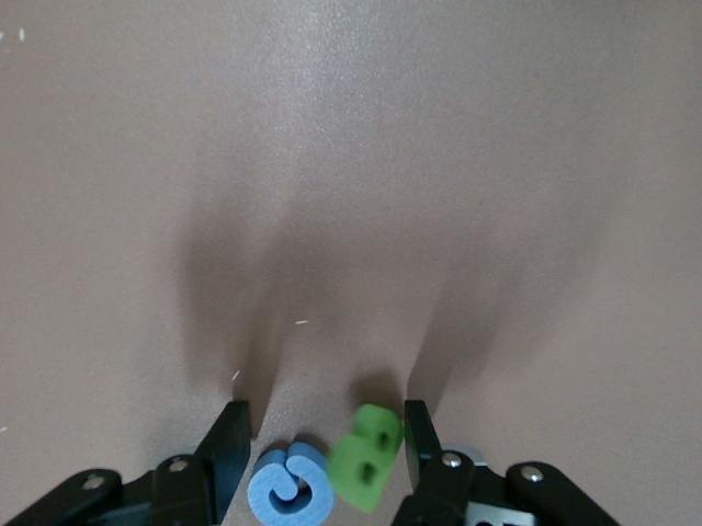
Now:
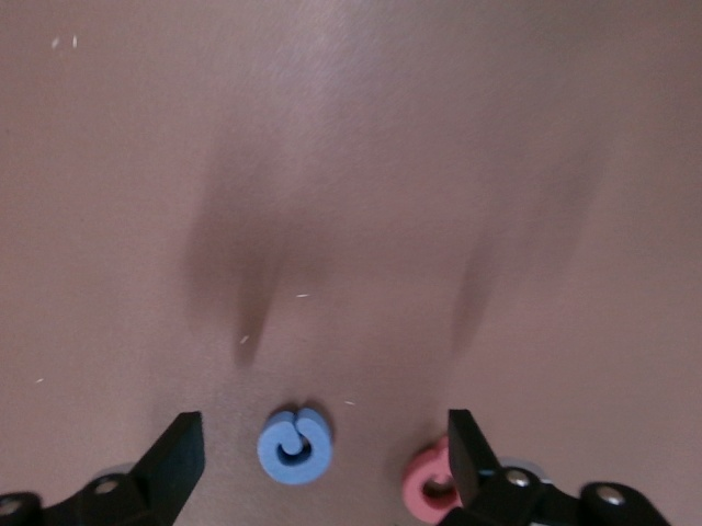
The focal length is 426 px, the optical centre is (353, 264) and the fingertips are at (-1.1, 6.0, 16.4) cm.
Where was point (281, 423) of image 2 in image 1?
[269, 466]
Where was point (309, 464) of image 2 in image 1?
[311, 506]
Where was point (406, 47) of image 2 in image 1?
[414, 22]
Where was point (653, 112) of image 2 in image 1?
out of view
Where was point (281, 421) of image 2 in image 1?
[270, 464]
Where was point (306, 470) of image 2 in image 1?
[309, 514]
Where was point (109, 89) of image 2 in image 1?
[65, 89]
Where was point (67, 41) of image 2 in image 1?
[13, 33]
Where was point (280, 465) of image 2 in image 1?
[277, 514]
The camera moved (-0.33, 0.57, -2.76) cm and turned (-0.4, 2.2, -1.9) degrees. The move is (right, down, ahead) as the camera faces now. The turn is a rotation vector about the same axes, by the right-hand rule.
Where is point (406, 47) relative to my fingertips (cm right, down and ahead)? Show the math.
In image 1: (414, 22)
Lens distortion: small
Corrected for the turn = (414, 22) rotated by (0.4, -2.2, 1.9) degrees = (406, 21)
Disparity in y = 21 - 47 = -26 px
Pixels from centre = 21 - 264 = -243 px
Depth = (focal length · move down - pixels from centre · move ahead) / disparity = (426 · 0.57 - (-243) · (-2.76)) / (-26) = (242.82 - 670.68) / (-26) = -427.86 / (-26) = 16.5 cm
Right of the camera = (x - centre x) · depth / focal length = (406 - 353) · 16.5 / 426 = 2.1 cm
Down from the camera = (y - centre y) · depth / focal length = (47 - 264) · 16.5 / 426 = -8.4 cm
From the fingertips = (right, down, depth) - fingertips = (2.1, -8.4, 16.5) - (-1.1, 6.0, 16.4) = (3.2, -14.4, 0.1) cm
Between the fingers? no
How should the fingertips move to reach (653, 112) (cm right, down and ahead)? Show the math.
In image 1: out of view, so can't triangulate
Depth ≈ 17.2 cm
Right of the camera ≈ 12.3 cm
Down from the camera ≈ -6.2 cm
From the fingertips = (right, down, depth) - fingertips = (12.3, -6.2, 17.2) - (-1.1, 6.0, 16.4) = (13.4, -12.2, 0.8) cm
Between the fingers? no
